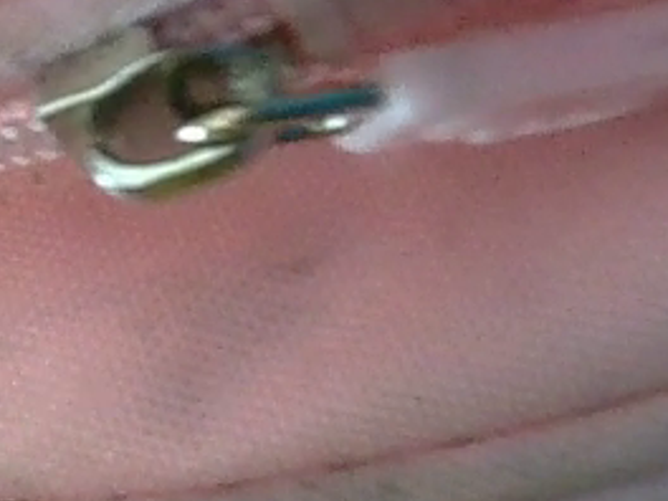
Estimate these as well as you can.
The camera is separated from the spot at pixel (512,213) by 68 mm.
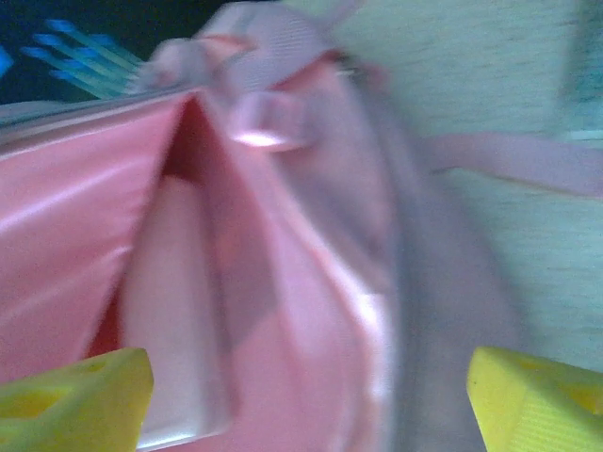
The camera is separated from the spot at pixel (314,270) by 188 mm.
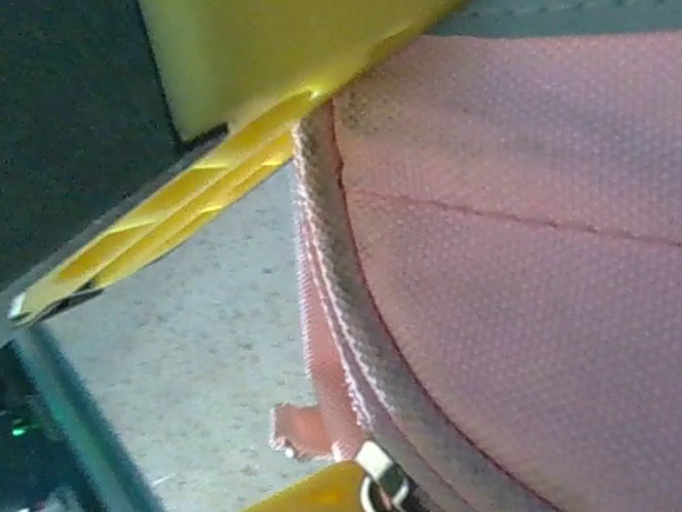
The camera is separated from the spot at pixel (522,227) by 62 mm.
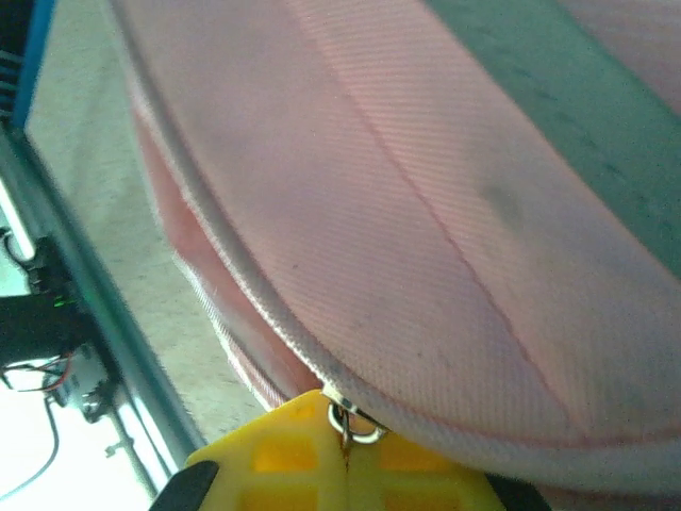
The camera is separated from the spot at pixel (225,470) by 61 mm.
